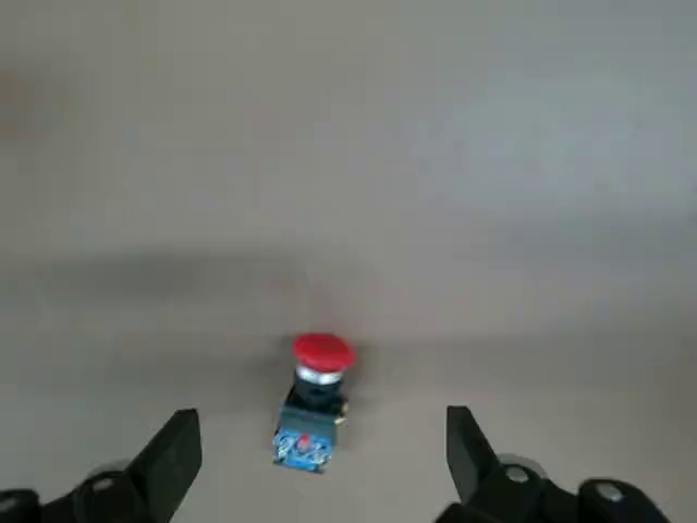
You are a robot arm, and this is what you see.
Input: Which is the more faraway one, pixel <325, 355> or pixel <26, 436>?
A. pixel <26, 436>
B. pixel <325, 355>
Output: A
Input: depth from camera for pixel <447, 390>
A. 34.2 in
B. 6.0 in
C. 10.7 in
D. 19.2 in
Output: C
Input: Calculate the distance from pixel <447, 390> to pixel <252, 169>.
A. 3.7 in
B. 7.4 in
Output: B
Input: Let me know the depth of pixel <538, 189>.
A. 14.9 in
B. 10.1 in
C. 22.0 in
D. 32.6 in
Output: B
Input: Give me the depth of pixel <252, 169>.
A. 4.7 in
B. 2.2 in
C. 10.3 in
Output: C
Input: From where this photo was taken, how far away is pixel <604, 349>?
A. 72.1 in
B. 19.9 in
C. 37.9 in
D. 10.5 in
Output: D
